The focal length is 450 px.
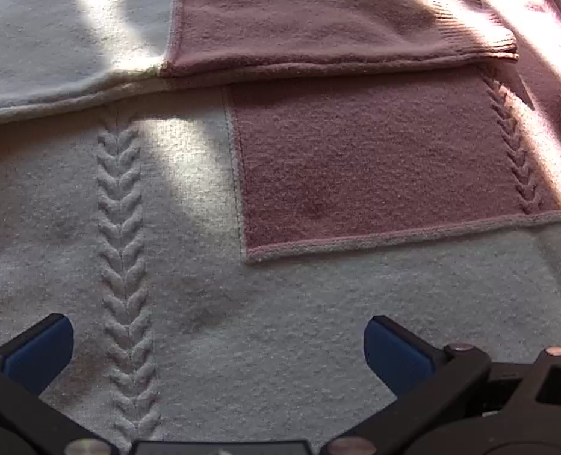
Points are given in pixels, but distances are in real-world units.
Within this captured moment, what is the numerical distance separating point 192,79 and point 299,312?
0.12 m

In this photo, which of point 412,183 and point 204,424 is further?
point 412,183

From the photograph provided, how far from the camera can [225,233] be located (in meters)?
0.20

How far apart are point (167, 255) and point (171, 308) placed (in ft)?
0.08

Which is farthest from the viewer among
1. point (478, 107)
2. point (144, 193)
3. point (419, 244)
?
point (478, 107)

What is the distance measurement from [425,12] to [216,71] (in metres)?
0.16

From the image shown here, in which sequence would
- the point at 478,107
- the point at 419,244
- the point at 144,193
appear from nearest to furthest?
the point at 144,193
the point at 419,244
the point at 478,107

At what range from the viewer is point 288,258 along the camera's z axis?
0.20m

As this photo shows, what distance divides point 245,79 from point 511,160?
166 millimetres

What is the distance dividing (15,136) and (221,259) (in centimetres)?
11.8

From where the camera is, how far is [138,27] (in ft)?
0.72

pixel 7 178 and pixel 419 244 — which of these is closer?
pixel 7 178

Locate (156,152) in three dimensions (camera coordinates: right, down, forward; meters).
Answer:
(-0.057, -0.035, 0.201)

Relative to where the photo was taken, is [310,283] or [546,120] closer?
[310,283]

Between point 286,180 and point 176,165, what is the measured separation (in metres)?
0.05

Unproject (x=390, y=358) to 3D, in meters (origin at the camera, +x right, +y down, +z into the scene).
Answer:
(0.032, 0.037, 0.123)

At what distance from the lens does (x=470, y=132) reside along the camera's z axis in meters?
0.24

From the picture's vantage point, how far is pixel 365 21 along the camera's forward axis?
0.828ft

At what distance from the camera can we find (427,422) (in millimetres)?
69

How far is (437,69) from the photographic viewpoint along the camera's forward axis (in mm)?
254

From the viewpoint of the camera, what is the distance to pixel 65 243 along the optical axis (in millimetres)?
182

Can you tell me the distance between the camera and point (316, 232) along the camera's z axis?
0.678ft

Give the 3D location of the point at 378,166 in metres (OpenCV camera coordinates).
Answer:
(0.050, -0.030, 0.222)
